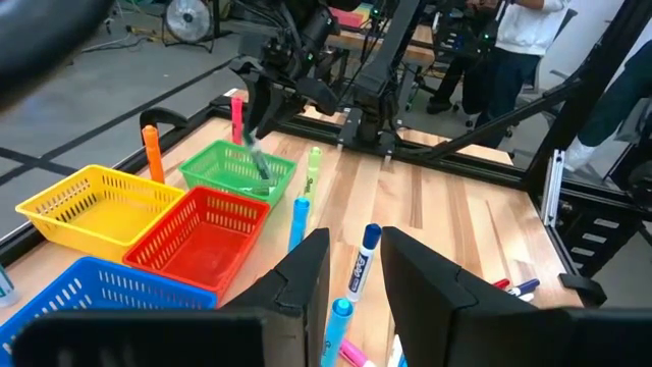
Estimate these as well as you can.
<question>how far forward along the gripper's pointing direction is the green marker @ <316, 152> relative to the finger tips
Use cm. Round it. Format: JSON</question>
<answer>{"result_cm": 36}</answer>
<question>How far does the arm still need to advance before the fingertips are even with the blue-capped marker @ <302, 204>, in cm? Round it. Format: JSON</question>
<answer>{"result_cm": 24}</answer>
<question>Does the end effector have to travel left to line up with the green marker @ <316, 152>? Format: JSON</question>
<answer>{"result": true}</answer>
